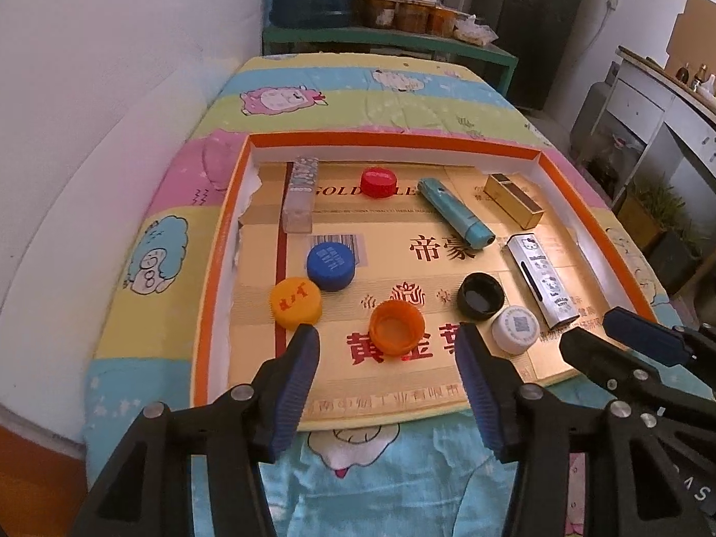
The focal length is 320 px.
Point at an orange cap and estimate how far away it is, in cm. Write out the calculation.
Pixel: (397, 322)
Edges: (376, 307), (415, 346)
Size in the image = sqrt((415 - 376)^2 + (346 - 307)^2) = 55 px
Real size ≈ 3.1 cm
Distance from the camera = focal length * real size / size in the image = 320 * 3.1 / 55 = 18.0 cm
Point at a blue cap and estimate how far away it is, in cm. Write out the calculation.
Pixel: (331, 261)
Edges: (330, 242), (330, 291)
Size in the image = 291 - 242 = 49 px
Real size ≈ 3.0 cm
Distance from the camera = focal length * real size / size in the image = 320 * 3.0 / 49 = 19.6 cm
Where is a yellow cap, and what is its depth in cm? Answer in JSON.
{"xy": [294, 298], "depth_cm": 16.9}
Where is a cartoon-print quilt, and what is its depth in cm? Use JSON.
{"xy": [417, 487], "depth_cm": 12.4}
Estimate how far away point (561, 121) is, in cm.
195.3
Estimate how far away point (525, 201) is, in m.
0.257
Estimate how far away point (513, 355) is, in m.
0.181
